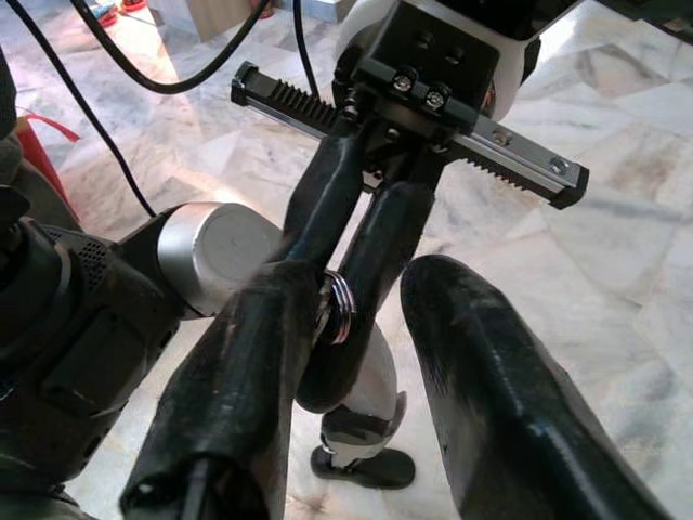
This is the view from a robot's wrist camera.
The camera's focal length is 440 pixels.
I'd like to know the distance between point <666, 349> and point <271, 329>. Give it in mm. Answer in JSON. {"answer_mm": 1046}
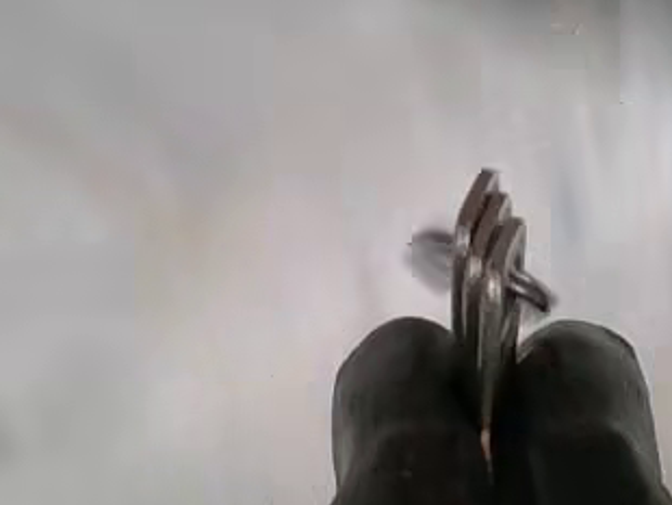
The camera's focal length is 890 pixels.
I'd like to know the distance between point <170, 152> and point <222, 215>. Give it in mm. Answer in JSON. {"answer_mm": 54}
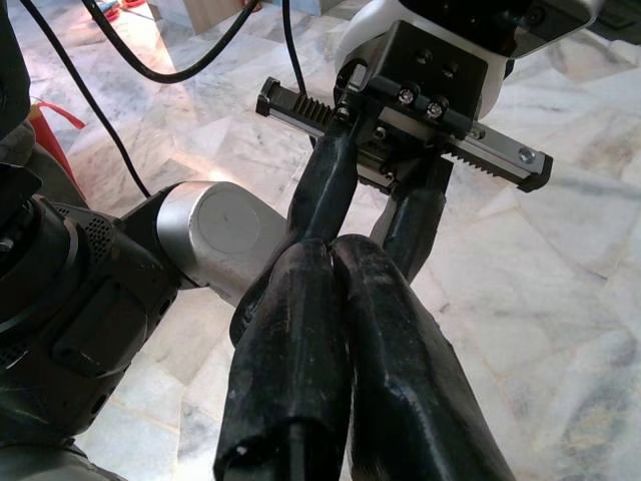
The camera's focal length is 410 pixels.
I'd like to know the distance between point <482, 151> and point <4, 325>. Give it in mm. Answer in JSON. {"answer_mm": 240}
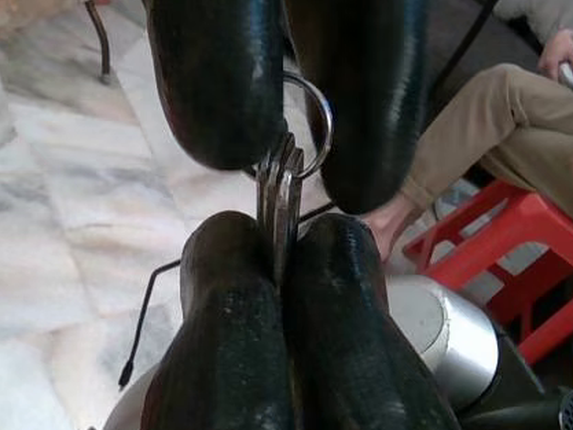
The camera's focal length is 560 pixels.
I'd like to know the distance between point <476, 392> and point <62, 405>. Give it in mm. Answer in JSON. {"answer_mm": 683}
